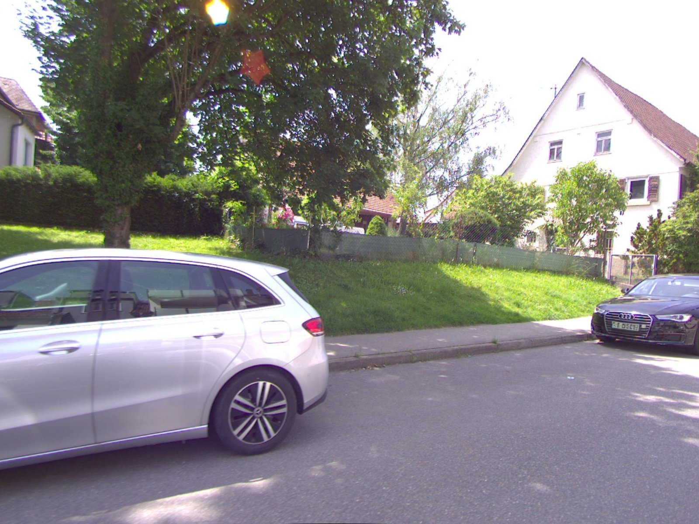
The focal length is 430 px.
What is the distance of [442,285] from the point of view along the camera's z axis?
440 inches

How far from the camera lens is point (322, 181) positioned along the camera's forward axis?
11.0 metres

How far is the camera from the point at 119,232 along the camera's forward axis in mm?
10130

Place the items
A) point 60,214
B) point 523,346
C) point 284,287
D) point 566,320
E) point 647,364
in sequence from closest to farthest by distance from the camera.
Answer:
1. point 284,287
2. point 647,364
3. point 523,346
4. point 566,320
5. point 60,214

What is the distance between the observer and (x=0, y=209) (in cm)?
1452

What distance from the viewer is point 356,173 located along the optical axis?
11.9m

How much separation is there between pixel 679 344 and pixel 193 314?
8519 millimetres

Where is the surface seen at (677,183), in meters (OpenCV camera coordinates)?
(15.19, -3.51, 20.37)

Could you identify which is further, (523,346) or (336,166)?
(336,166)

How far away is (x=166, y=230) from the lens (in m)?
16.3

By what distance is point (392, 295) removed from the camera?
33.1 ft

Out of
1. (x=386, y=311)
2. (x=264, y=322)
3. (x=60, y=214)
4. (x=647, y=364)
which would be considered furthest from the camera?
(x=60, y=214)

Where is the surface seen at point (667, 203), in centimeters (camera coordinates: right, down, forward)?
(1450, -256, 2004)

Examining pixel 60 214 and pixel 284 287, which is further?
pixel 60 214

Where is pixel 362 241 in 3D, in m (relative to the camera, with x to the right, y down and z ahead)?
(0.37, -0.57, 12.37)

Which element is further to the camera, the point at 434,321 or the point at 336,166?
the point at 336,166

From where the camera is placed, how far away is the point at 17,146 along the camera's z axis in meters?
18.5

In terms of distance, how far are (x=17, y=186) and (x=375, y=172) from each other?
12.5 m

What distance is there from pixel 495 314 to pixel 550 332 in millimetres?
1695

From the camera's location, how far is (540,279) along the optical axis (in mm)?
13617

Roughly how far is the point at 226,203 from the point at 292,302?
1414cm

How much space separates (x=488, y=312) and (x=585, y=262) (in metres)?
8.06

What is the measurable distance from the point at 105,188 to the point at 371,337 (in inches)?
279
